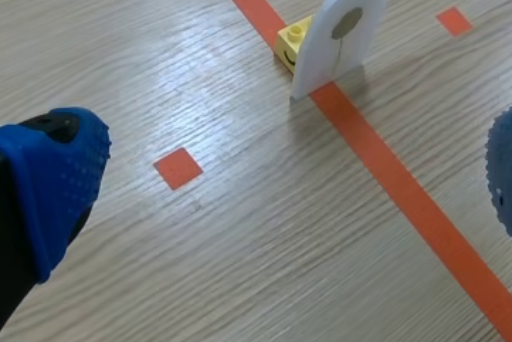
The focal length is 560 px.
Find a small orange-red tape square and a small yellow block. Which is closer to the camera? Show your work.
Small orange-red tape square: at (179, 168), depth ≈ 30.6 cm
Small yellow block: at (288, 40), depth ≈ 33.8 cm
Compare the depths: 30.6 < 33.8
Closer to the camera: small orange-red tape square
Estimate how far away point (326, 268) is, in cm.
28.6
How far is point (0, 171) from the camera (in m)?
0.088
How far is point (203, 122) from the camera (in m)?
0.323
